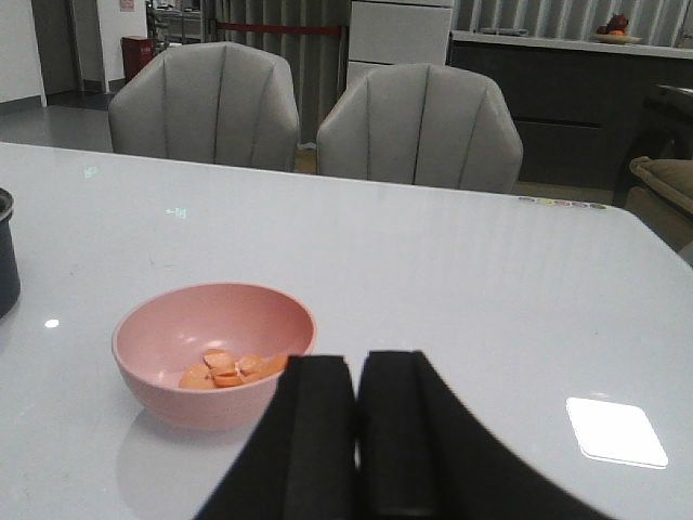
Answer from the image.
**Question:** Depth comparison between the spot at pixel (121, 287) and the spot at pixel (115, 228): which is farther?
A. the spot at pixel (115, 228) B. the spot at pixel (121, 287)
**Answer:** A. the spot at pixel (115, 228)

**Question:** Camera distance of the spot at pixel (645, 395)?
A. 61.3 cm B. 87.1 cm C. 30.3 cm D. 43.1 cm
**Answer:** D. 43.1 cm

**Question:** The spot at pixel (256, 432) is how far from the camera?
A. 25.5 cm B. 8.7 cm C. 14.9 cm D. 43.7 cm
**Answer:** B. 8.7 cm

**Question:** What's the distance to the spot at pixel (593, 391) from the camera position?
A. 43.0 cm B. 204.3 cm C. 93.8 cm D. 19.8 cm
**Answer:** A. 43.0 cm

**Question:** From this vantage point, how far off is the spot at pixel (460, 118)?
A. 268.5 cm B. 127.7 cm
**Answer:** B. 127.7 cm

